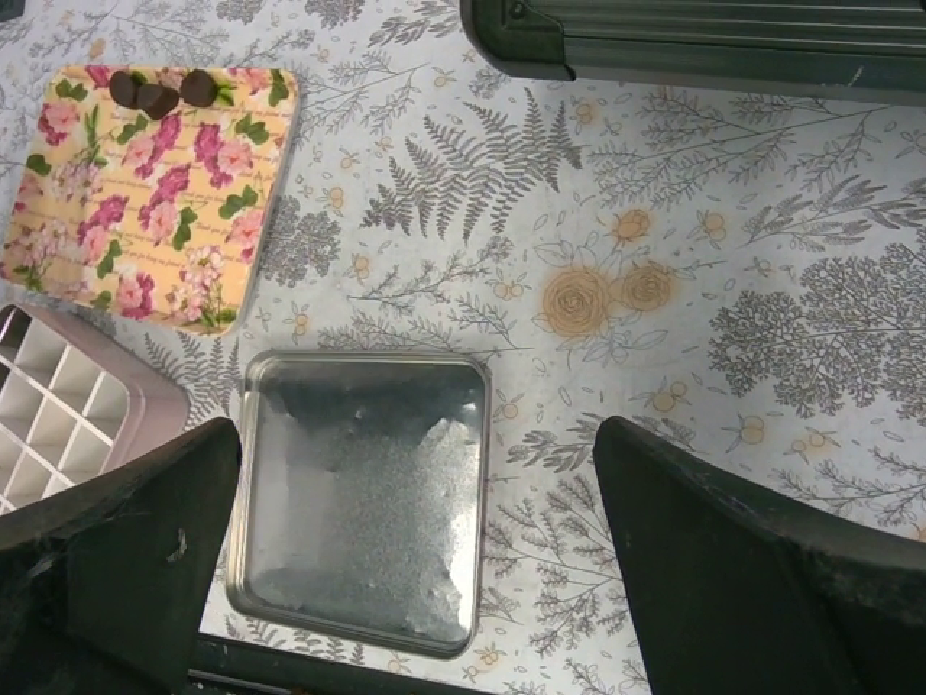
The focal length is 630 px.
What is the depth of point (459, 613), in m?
0.38
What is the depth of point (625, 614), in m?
0.35
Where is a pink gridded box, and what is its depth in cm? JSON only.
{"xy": [67, 409], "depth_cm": 46.5}
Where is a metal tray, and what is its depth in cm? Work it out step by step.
Pixel: (356, 536)
Edges: (348, 637), (371, 353)
Size in the image = sqrt((371 - 348)^2 + (637 - 353)^2) = 285 px
Real size: about 18.8 cm
Distance = focal length * real size / size in the image = 630 * 18.8 / 285 = 41.6 cm
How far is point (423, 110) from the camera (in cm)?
44.1
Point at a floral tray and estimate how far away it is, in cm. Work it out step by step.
Pixel: (146, 191)
Edges: (115, 311), (179, 68)
Size in the image = sqrt((179 - 115)^2 + (311 - 68)^2) = 251 px
Real size: about 21.4 cm
Distance = focal length * real size / size in the image = 630 * 21.4 / 251 = 53.7 cm
